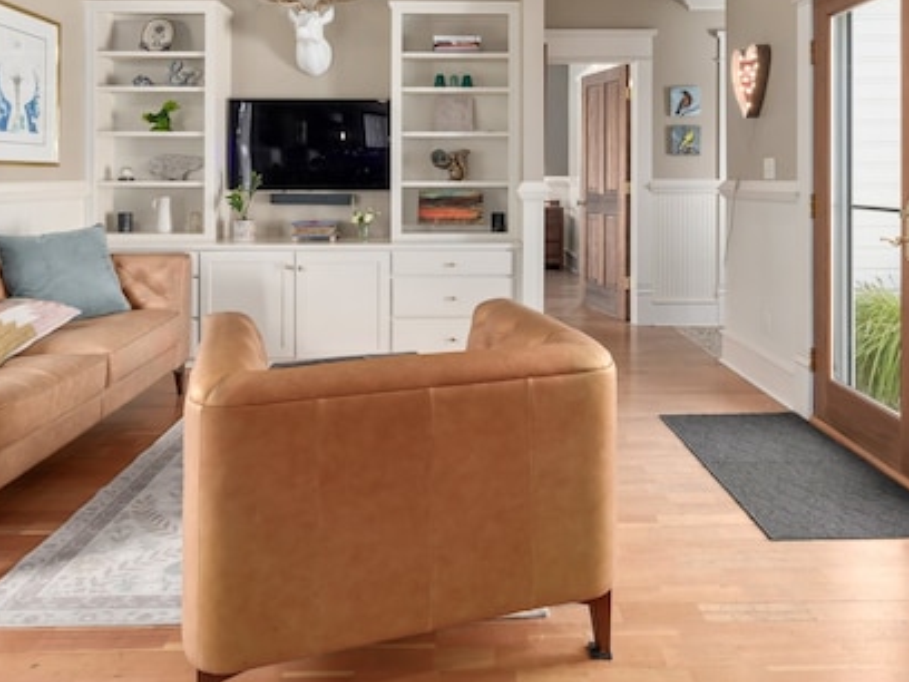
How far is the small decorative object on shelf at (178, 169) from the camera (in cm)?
538.7
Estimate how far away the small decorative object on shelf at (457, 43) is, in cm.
519.1
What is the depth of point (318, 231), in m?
5.22
